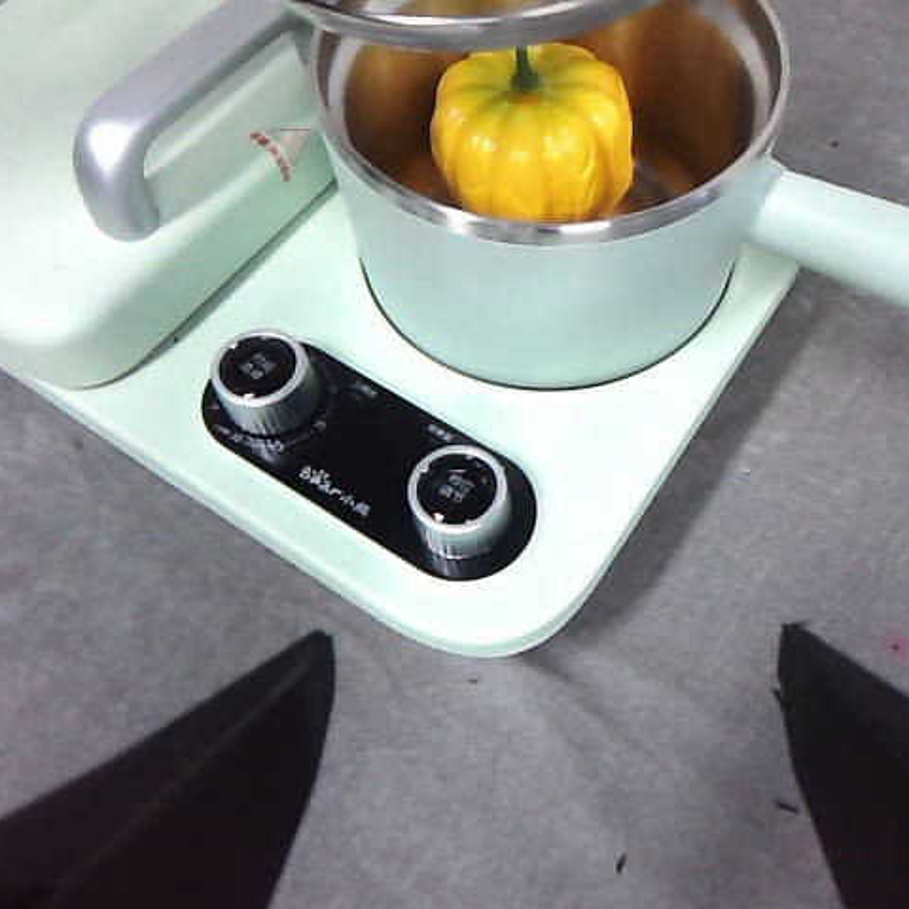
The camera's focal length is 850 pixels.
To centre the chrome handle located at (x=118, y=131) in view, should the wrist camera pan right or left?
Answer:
left
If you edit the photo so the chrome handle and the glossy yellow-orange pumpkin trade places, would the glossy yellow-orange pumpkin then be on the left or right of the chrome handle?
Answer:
left
